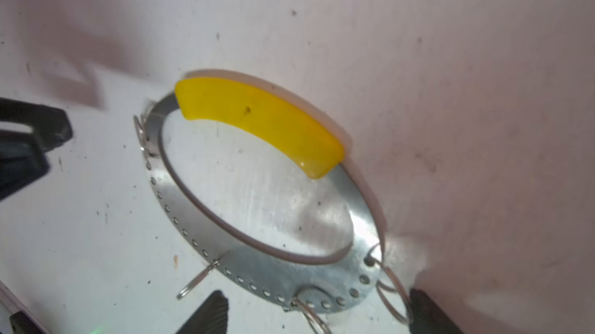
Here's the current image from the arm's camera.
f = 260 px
[request] Which way should you move, and how far in each direction, so you point directly at the yellow segment at column 259, row 120?
[a] right by 2.1 cm / down by 5.2 cm
[b] left by 2.1 cm / up by 5.2 cm
[c] right by 2.1 cm / up by 5.2 cm
[d] left by 2.1 cm / down by 5.2 cm
[reply] b
[request] What is the distance between the camera and the yellow segment at column 259, row 120?
[a] 10.5 cm
[b] 6.6 cm
[reply] a
